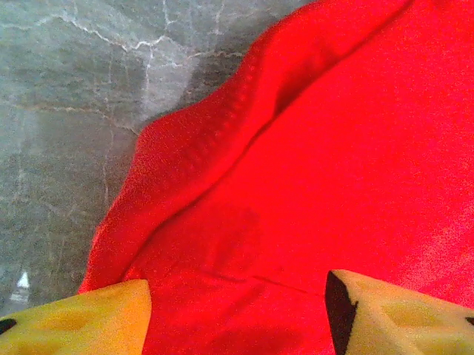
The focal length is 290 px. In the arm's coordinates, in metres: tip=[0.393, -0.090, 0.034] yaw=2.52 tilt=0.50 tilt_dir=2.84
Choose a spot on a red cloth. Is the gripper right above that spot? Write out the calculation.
Red cloth: at (326, 160)
Spot straight below the gripper: (217, 260)
Gap right in the picture ≈ 0.047 m
Gap up in the picture ≈ 0.032 m
Picture right, in the arm's axes = (cos(yaw), sin(yaw)) = (cos(2.52), sin(2.52)) = (-0.813, 0.582)
Picture up, in the arm's axes = (-sin(yaw), cos(yaw)) = (-0.582, -0.813)
Move = gap right * picture right + gap up * picture up = 0.047 * (-0.813, 0.582) + 0.032 * (-0.582, -0.813) = (-0.057, 0.001) m
New position = tip + move = (0.393, -0.090) + (-0.057, 0.001) = (0.336, -0.089) m
Distance to move = sqrt((-0.057)^2 + 0.001^2) = 0.057 m
Lined up (within 0.02 m)? 0.057 >= 0.02, so no
